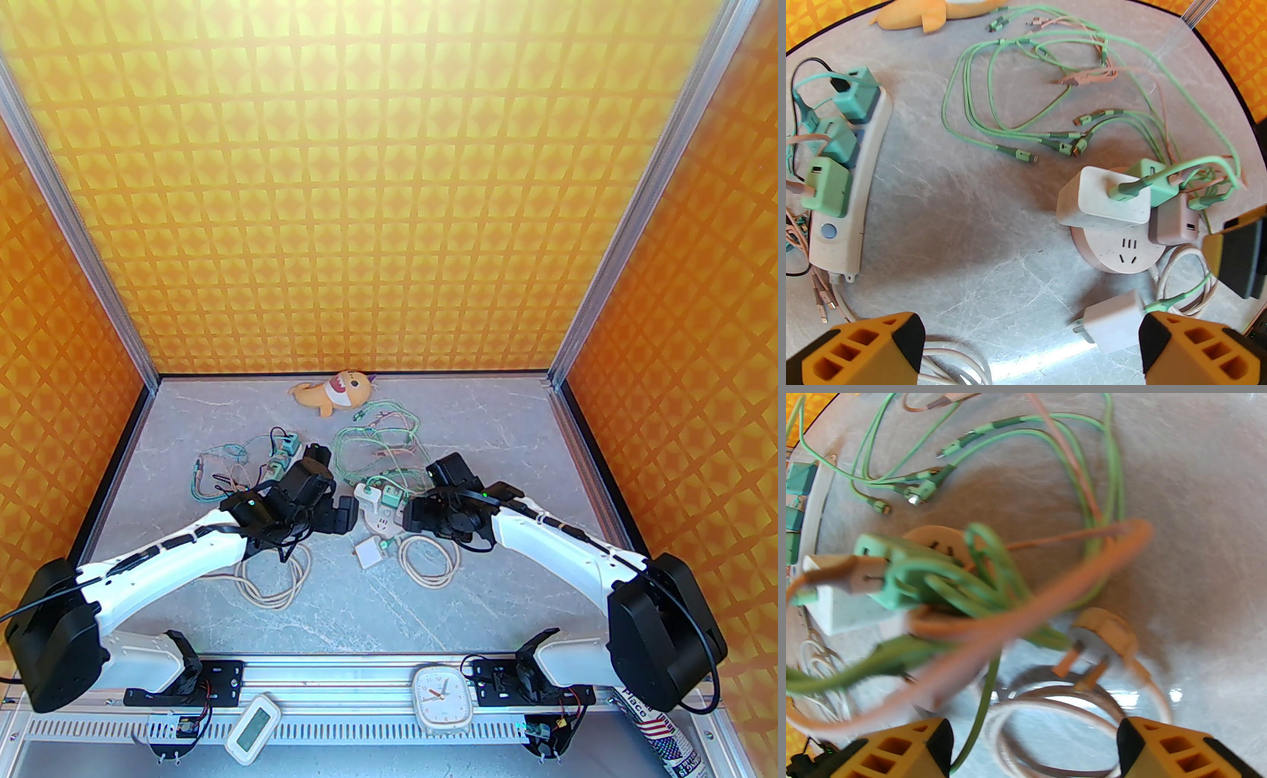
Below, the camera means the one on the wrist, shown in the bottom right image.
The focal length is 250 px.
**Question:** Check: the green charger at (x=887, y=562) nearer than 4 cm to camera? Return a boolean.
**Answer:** false

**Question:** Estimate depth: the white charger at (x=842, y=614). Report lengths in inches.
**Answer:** Roughly 3.9 in from the viewpoint.

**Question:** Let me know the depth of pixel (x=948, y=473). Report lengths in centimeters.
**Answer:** 15.5 cm from the camera.

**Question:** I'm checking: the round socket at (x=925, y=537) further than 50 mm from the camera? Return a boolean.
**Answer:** true

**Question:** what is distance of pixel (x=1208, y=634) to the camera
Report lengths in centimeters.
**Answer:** I'd estimate 12.0 cm.

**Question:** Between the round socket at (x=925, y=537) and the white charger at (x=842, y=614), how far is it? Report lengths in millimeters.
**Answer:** Approximately 66 mm.

